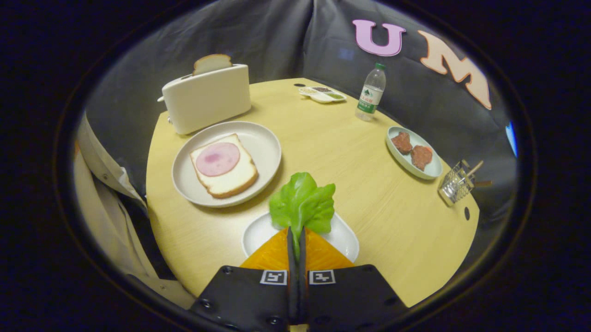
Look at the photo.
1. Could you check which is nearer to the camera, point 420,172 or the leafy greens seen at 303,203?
The leafy greens seen at 303,203, it seems.
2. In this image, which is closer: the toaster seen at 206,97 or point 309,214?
point 309,214
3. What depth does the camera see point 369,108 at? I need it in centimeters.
Its depth is about 38.5 centimeters.
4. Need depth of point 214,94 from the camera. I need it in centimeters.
The camera is 26.9 centimeters from point 214,94.
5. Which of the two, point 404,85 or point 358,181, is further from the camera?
Point 404,85 is the farther one.
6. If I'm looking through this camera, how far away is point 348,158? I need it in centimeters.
Close to 32.0 centimeters.
